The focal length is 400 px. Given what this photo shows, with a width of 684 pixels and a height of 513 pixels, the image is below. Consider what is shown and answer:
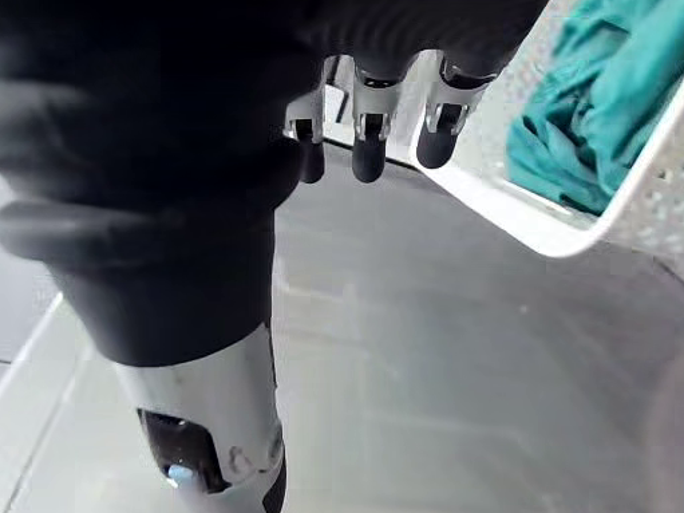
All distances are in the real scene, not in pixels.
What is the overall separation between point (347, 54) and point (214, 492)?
85 mm

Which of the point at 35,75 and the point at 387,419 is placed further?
the point at 387,419

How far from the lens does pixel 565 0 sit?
0.366 m

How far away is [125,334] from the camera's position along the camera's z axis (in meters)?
0.060

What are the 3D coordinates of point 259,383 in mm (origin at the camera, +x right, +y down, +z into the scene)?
(-16, 24, 76)

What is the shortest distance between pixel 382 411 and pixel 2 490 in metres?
0.200

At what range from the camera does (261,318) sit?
7.2cm

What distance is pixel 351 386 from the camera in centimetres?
27.4

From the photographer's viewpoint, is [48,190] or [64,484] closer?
[48,190]

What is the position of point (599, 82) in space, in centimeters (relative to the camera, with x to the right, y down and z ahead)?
(16.0, -10.8, 26.3)

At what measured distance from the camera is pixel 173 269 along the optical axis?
0.056 metres

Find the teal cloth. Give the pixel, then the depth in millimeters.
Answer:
[586, 107], 275 millimeters

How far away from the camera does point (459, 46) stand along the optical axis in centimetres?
7.8

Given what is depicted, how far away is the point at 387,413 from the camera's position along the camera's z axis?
10.39 inches

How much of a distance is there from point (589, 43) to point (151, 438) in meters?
0.356

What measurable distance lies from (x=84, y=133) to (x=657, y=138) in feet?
0.689

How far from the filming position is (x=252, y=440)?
0.077m

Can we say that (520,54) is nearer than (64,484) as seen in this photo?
No
